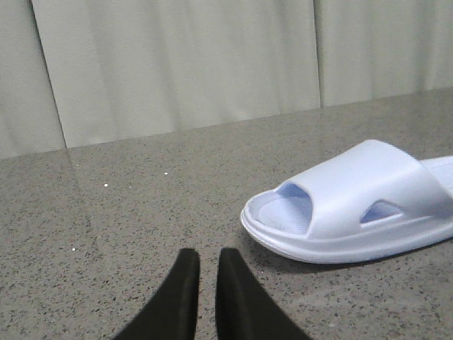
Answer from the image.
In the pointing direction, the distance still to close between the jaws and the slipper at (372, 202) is 122 millimetres.
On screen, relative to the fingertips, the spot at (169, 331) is lower.
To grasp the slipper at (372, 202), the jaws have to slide right.
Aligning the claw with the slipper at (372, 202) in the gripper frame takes 107 millimetres right and 35 millimetres down.
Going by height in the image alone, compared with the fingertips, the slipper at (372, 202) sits higher.
